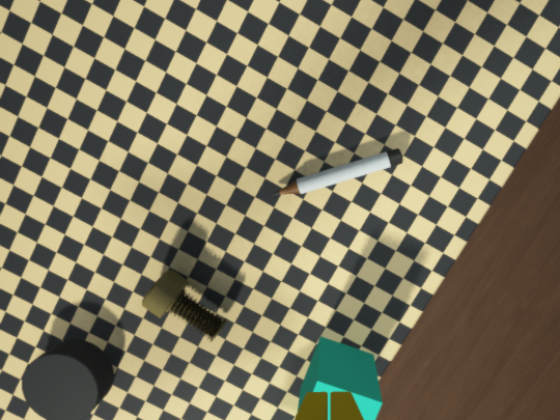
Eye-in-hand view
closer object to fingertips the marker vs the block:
The block.
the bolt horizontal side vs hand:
Left.
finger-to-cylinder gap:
25.5 cm.
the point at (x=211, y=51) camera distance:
28.1 cm.
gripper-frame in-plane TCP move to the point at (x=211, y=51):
Left by 8.0 cm, then up by 14.7 cm.
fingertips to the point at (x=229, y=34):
23.9 cm.
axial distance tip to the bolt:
14.9 cm.
